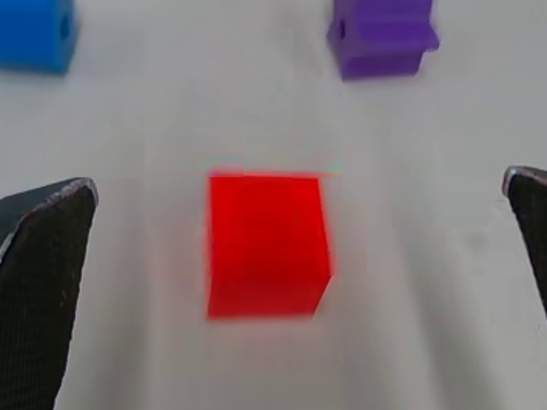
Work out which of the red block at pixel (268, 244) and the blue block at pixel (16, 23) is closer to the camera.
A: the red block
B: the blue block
A
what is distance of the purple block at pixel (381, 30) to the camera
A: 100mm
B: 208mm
B
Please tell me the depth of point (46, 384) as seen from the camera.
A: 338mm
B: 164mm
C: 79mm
C
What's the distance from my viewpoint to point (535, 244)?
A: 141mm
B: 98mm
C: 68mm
B
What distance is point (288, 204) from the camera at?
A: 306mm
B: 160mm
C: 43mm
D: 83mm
B
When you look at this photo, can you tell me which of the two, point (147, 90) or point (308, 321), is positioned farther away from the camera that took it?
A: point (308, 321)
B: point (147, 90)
B
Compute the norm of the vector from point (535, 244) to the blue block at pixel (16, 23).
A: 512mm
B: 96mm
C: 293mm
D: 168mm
D
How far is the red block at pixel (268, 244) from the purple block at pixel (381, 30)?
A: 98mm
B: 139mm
A
